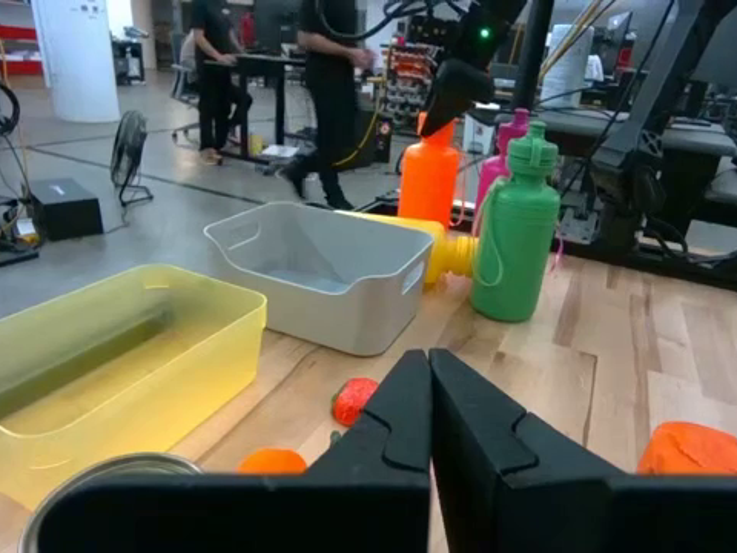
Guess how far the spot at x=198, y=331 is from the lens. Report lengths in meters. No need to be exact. 0.42
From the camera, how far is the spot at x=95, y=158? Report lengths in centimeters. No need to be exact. 446
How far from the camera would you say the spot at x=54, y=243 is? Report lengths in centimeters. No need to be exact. 285
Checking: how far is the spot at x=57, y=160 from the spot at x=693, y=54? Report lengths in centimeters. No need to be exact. 485
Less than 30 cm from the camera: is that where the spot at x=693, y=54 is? Nope
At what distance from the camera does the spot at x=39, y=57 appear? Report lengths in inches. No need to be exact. 204
